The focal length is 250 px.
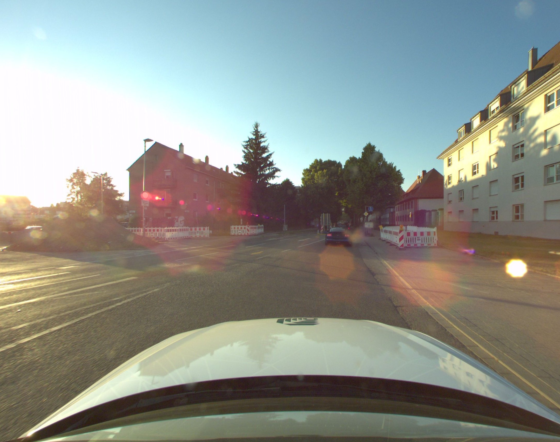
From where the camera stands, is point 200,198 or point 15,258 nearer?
point 15,258

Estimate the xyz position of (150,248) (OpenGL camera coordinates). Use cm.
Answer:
(-803, -172, -1620)

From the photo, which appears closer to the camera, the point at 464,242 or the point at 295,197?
the point at 464,242

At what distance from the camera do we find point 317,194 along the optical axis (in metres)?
51.3

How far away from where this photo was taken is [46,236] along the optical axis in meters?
17.0

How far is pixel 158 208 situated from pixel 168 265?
3098 centimetres

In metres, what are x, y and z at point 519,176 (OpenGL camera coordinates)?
(21.30, 3.94, -21.20)

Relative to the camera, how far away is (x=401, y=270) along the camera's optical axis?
27.2 feet

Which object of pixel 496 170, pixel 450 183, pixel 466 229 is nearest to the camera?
pixel 496 170

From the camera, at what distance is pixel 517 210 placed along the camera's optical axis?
2171 cm

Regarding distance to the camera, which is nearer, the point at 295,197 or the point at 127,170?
the point at 127,170

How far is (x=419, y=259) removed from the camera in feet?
35.0

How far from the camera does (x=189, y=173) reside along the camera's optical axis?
123 ft

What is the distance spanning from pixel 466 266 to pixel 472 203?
26974mm

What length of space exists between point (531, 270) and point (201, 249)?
14.5 meters

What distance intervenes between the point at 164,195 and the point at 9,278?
3113cm

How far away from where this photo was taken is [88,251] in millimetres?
15166

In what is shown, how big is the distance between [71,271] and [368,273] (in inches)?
380

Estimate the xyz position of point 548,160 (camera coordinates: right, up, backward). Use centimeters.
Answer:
(2027, 452, -1787)

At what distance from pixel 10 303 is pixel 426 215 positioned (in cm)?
5357

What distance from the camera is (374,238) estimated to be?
25178mm

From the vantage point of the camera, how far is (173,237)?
71.4 ft

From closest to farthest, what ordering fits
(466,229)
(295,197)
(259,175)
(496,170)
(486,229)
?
(496,170) → (486,229) → (466,229) → (259,175) → (295,197)
